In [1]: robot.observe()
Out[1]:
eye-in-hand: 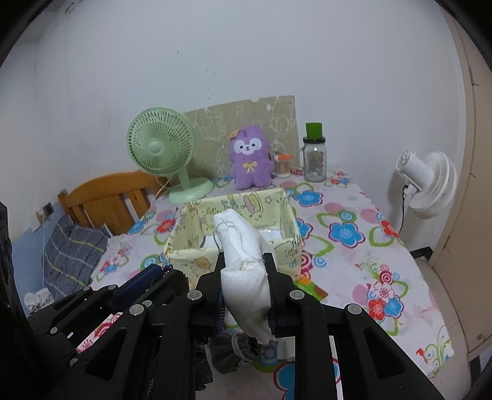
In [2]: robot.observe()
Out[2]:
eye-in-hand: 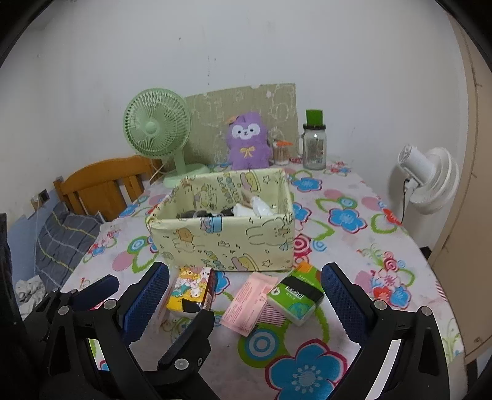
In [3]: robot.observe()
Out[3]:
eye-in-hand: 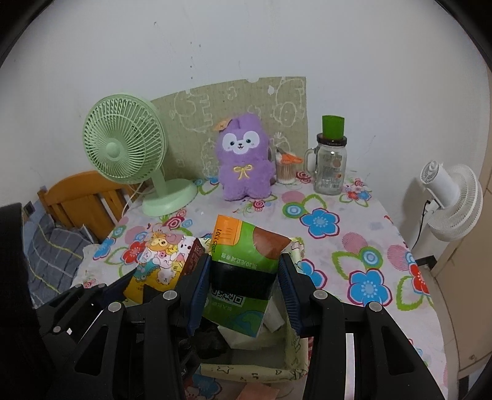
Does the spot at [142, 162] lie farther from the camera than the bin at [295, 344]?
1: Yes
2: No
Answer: 1
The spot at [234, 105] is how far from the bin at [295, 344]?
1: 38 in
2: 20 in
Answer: 2
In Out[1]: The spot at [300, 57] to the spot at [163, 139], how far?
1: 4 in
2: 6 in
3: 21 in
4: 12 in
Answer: 3
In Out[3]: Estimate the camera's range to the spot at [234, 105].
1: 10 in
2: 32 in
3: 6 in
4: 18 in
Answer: 4
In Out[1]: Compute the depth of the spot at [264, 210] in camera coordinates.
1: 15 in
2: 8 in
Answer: 1
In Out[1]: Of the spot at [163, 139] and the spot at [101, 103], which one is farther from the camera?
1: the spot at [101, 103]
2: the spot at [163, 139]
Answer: 1
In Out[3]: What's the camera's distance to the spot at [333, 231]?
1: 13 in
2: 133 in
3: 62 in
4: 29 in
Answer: 1
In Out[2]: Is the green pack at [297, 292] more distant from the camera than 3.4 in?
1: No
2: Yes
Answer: 2
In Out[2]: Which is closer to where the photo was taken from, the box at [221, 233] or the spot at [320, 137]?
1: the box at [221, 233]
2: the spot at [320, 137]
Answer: 1
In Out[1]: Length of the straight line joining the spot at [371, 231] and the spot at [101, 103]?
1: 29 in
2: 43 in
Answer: 2
